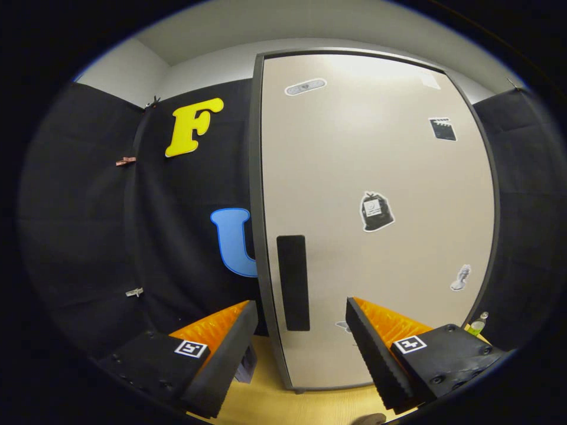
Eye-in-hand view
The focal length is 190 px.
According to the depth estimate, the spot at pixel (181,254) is 69.8 cm from the camera.
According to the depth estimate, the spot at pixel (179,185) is 68.9 cm from the camera.
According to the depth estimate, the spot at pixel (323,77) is 23.4 cm from the camera.
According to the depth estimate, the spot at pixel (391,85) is 21.3 cm from the camera.
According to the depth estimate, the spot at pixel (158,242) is 69.4 cm from the camera.
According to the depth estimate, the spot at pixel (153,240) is 69.3 cm from the camera.
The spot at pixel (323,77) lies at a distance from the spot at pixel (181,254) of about 80.1 cm.
